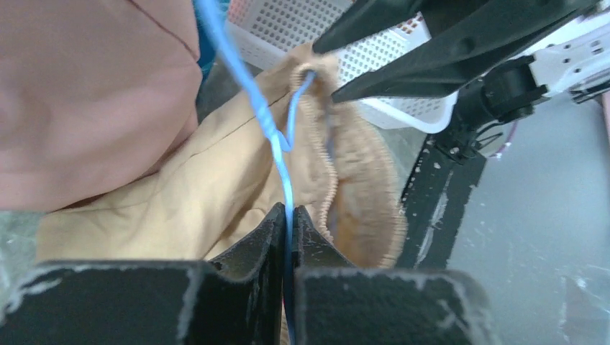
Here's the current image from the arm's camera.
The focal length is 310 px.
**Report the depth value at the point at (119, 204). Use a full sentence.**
The point at (119, 204) appears at a camera distance of 353 mm.

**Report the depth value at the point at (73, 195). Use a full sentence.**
The point at (73, 195) appears at a camera distance of 306 mm.

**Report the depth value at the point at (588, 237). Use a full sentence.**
The point at (588, 237) appears at a camera distance of 618 mm.

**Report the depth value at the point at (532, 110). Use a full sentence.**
The point at (532, 110) appears at a camera distance of 450 mm.

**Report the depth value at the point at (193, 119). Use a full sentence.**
The point at (193, 119) appears at a camera distance of 301 mm.

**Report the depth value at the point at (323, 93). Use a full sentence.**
The point at (323, 93) appears at a camera distance of 198 mm.

